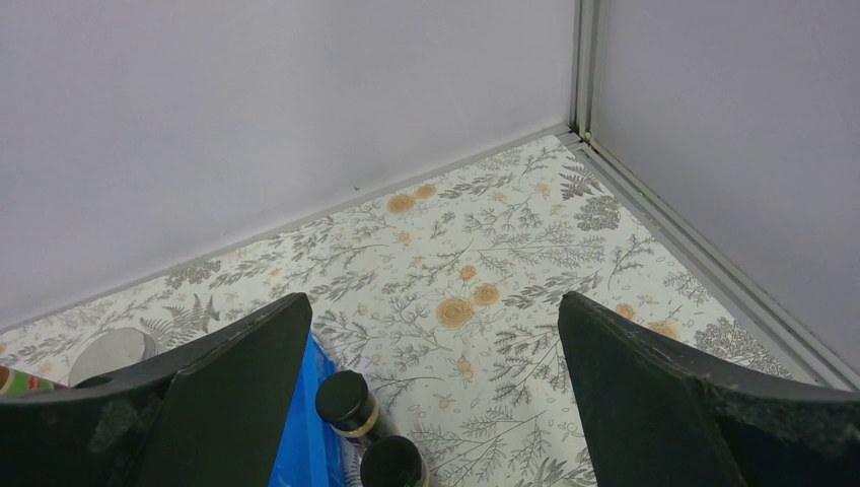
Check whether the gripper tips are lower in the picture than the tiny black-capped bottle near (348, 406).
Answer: No.
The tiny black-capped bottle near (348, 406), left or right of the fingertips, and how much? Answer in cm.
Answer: Left 6.2cm.
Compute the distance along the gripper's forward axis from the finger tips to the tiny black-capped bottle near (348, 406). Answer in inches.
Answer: 1.4in.
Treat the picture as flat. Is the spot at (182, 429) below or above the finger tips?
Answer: Below.
